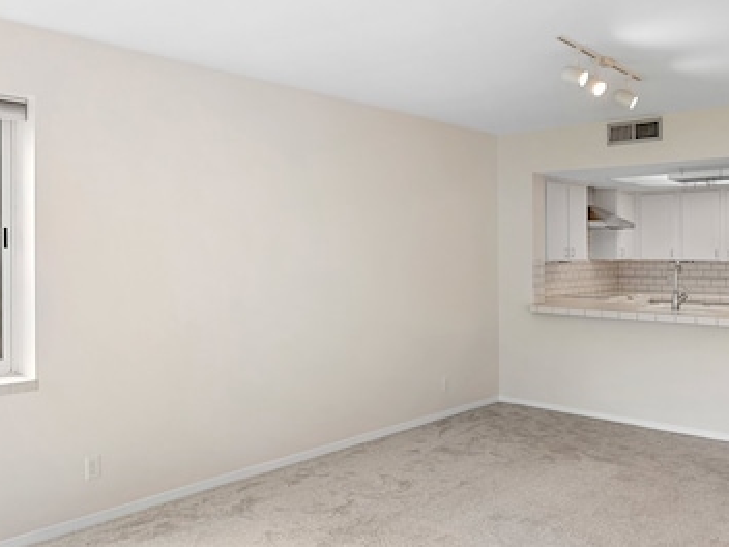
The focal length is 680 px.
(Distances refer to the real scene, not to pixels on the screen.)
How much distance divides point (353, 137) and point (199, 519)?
2.71m

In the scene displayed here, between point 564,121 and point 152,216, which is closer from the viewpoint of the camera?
point 152,216

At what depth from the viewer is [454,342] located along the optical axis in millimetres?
5895

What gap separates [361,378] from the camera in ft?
16.8

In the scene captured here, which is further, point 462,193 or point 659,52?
point 462,193

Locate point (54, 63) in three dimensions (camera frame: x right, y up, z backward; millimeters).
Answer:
(-1526, 1056, -3594)

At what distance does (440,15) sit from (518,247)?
3375 mm

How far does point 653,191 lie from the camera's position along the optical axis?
22.6 feet

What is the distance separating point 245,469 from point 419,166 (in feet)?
8.68

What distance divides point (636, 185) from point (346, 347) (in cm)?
364

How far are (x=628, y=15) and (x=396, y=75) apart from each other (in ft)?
5.30

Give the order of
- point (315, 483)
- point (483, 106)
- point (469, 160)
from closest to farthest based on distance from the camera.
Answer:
1. point (315, 483)
2. point (483, 106)
3. point (469, 160)

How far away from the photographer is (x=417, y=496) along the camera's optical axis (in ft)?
13.1

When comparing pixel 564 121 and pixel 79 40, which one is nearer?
pixel 79 40

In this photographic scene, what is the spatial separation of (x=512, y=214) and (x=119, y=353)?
3.69 meters

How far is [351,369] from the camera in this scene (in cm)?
506

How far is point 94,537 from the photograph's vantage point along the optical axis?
142 inches

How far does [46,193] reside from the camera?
359 centimetres

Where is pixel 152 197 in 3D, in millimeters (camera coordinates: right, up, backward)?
(-1164, 427, -3971)

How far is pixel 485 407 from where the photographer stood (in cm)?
614

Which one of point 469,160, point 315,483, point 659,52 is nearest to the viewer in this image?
point 659,52

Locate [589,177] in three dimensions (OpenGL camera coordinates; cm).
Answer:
(209, 89, -607)

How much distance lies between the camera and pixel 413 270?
5.51 metres
